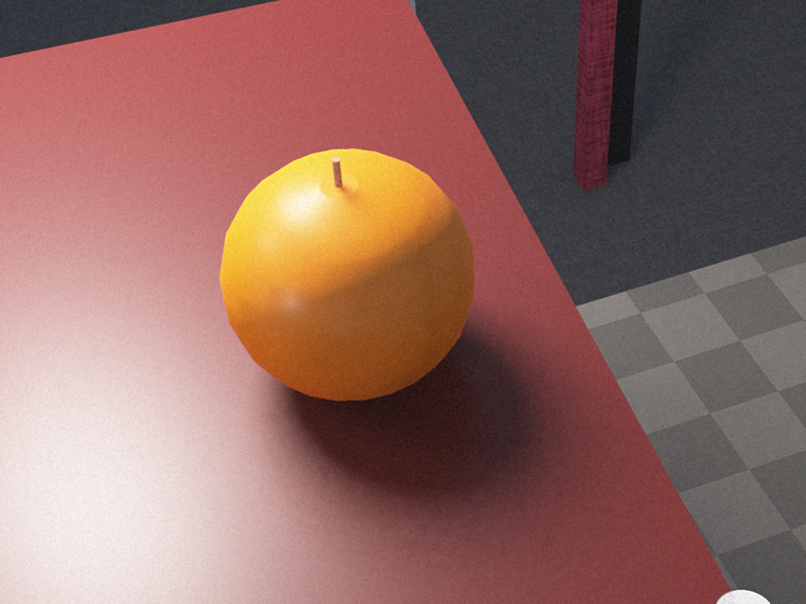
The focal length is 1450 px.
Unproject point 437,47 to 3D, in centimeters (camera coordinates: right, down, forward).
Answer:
(5.4, -40.0, 227.7)

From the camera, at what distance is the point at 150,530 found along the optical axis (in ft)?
1.460

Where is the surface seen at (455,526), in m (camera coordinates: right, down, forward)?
(0.016, 0.068, 0.440)

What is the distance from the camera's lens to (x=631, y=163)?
2053mm

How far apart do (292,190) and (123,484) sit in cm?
10.8

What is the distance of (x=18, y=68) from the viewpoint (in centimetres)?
62.2

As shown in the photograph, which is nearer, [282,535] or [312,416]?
[282,535]

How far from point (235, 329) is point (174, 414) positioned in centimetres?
4.3

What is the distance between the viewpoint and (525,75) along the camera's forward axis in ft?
7.261

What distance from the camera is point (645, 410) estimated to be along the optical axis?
878 mm

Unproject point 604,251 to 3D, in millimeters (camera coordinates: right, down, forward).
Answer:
(267, -68, 1929)

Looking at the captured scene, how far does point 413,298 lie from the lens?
1.419 feet

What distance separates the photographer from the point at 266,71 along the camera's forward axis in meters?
0.612

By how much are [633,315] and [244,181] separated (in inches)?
17.04

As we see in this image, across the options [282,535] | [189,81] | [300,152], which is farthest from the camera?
[189,81]

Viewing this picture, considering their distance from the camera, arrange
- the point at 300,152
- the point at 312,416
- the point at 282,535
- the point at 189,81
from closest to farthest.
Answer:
1. the point at 282,535
2. the point at 312,416
3. the point at 300,152
4. the point at 189,81

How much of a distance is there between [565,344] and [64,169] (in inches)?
8.48

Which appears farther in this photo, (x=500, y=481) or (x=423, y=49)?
(x=423, y=49)

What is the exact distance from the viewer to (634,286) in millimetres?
1879

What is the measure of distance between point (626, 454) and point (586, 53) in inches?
57.38

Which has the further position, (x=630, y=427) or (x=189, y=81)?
(x=189, y=81)

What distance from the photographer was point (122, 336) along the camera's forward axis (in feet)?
1.657

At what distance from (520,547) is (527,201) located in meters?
1.594
